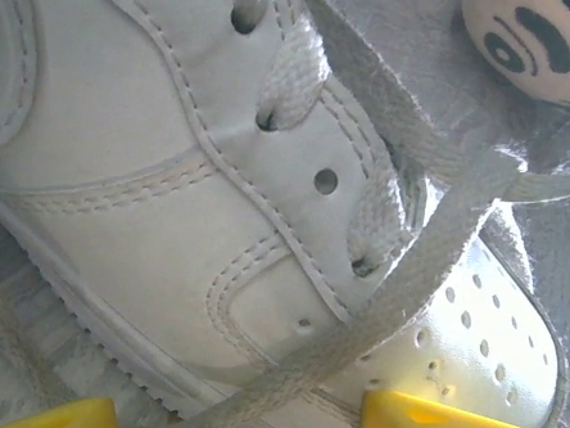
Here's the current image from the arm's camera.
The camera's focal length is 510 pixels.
The sideways correction needed to align the end effector with the shoe at (167, 143) is 0.4 inches to the left.
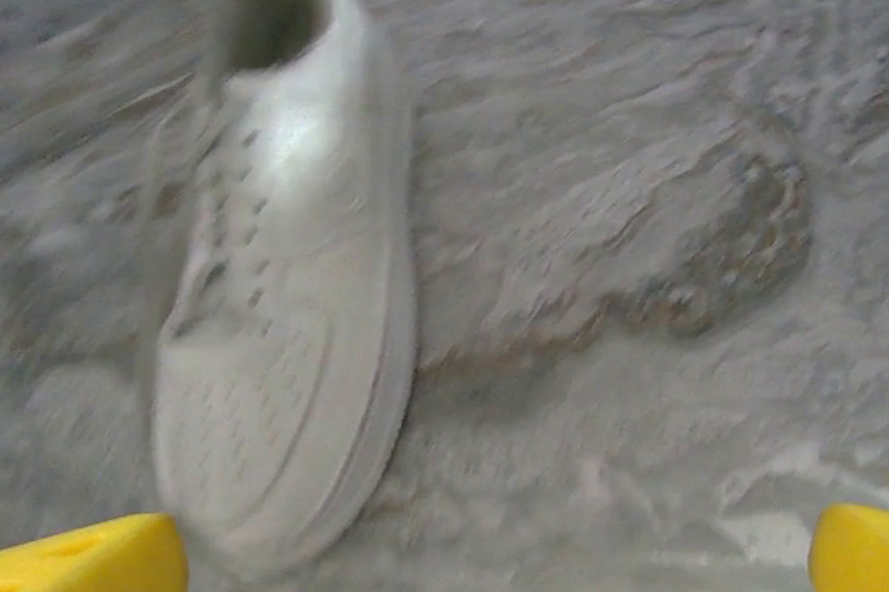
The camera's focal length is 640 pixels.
The sideways correction needed to align the end effector with the shoe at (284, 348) is 3.2 inches to the left.
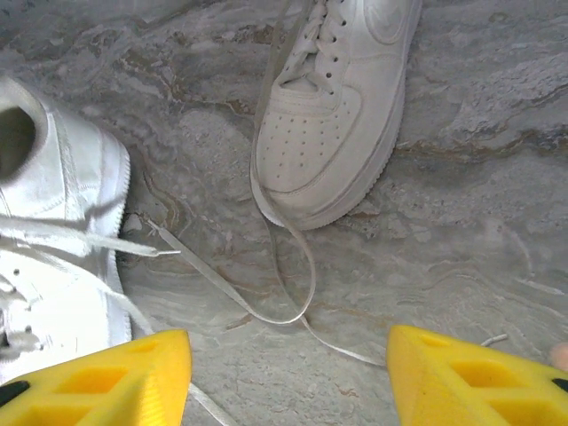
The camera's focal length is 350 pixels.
The sideways correction needed to align the end effector with the shoe at (328, 132) is 1.2 inches to the right.
